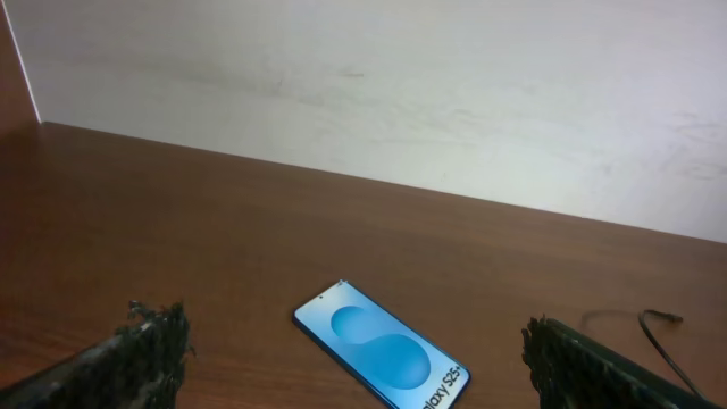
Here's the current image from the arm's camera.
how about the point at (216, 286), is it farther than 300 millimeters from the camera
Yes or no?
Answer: Yes.
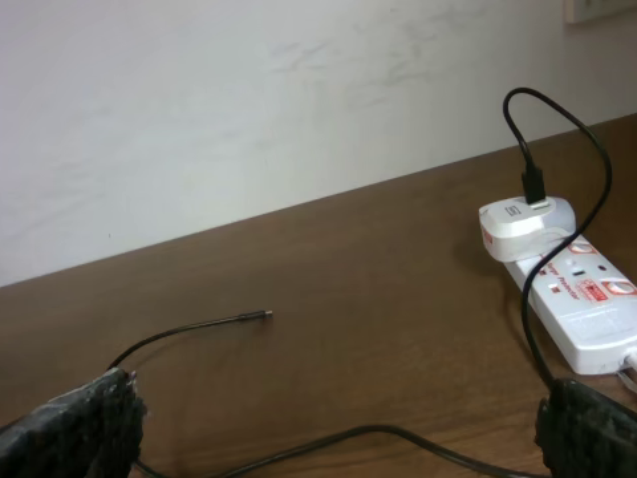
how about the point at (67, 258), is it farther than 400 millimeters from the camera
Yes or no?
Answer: Yes.
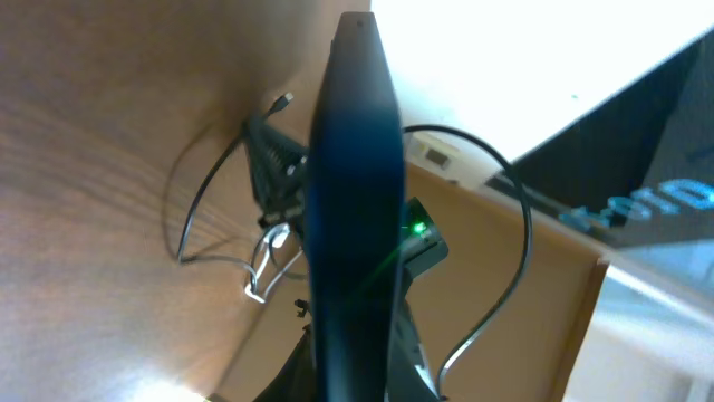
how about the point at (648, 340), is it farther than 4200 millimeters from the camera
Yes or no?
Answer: No.
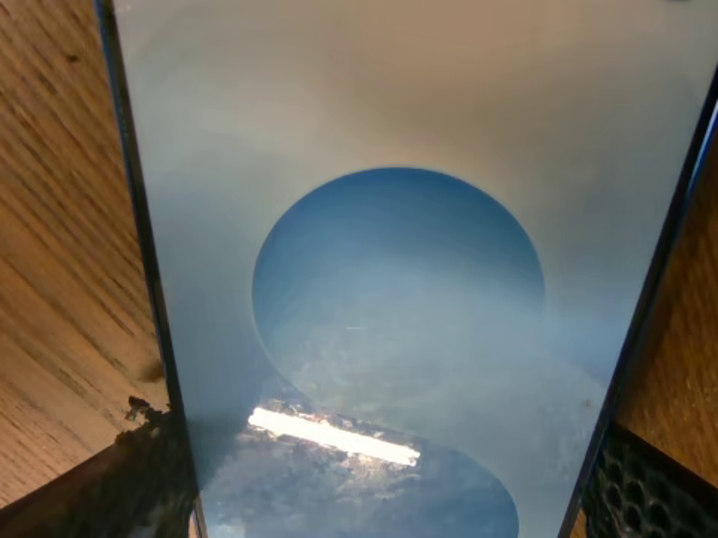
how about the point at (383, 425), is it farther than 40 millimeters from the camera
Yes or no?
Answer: Yes.
